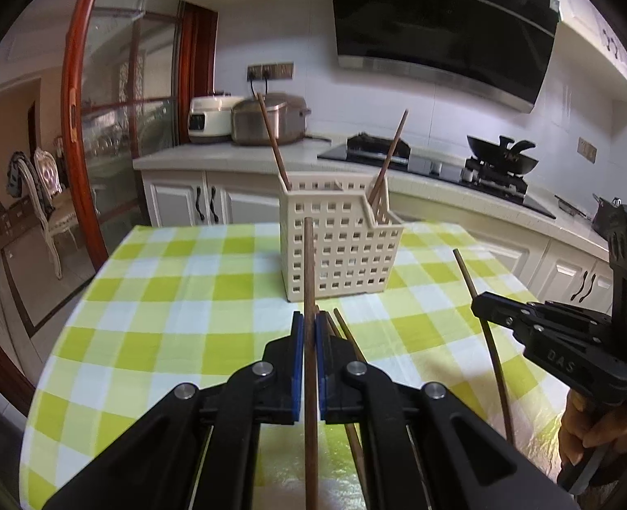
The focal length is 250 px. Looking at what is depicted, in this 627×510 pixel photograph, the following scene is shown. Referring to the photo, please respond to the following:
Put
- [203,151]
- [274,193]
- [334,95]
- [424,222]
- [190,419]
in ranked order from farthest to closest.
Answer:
[334,95] > [203,151] > [274,193] > [424,222] > [190,419]

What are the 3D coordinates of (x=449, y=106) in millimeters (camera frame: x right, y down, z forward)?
(616, -668, 873)

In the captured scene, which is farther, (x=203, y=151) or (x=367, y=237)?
(x=203, y=151)

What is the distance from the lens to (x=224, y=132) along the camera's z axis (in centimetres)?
95.1

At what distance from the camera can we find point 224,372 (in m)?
0.225

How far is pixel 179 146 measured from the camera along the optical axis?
1.010m

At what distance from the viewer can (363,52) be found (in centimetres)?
77.0

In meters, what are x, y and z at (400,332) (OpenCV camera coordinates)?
(0.107, 0.094, 0.287)

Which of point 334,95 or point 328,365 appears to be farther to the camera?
point 334,95

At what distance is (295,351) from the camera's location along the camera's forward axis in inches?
3.48

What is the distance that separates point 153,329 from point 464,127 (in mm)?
1286

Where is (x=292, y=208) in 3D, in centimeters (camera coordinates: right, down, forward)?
(-2.1, -4.7, 24.9)

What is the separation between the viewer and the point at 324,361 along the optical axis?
0.273ft

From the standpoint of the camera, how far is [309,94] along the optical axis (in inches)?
40.87

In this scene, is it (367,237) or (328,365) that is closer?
(328,365)

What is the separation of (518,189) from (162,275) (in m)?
1.033

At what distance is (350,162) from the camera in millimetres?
661

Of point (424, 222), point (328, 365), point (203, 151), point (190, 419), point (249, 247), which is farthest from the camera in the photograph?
point (203, 151)

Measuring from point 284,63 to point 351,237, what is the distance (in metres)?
1.167

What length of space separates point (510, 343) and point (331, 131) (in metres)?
1.123

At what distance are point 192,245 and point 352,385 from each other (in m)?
0.426

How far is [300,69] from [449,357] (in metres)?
1.264

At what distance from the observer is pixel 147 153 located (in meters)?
1.026
